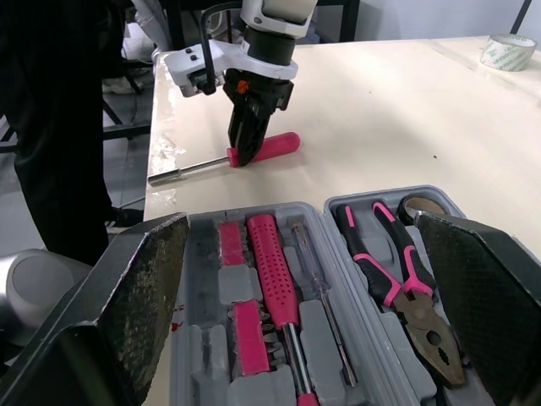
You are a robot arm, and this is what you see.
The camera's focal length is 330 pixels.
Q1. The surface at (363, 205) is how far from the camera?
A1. Roughly 29.7 centimetres from the viewpoint.

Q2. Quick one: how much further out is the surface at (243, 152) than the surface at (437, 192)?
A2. That's about 4.6 centimetres.

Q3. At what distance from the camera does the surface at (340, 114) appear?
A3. It's about 45.0 centimetres away.

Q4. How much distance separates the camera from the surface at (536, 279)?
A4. Roughly 6.1 centimetres from the viewpoint.

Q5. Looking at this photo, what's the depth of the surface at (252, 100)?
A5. Approximately 31.6 centimetres.

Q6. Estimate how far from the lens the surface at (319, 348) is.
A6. Approximately 20.1 centimetres.

